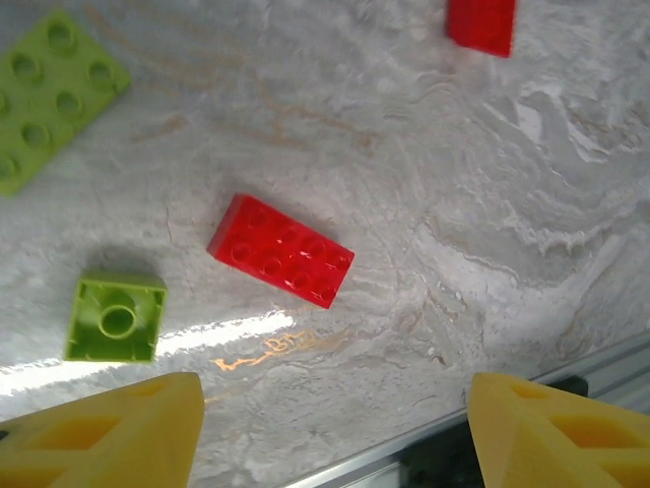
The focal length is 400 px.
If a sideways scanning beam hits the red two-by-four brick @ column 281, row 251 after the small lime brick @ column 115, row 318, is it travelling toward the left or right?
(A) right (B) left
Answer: (A) right
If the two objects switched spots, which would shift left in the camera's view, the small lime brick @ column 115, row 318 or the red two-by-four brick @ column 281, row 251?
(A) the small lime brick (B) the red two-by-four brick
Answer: (B) the red two-by-four brick
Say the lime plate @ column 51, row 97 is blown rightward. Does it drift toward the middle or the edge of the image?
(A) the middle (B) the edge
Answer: (A) the middle
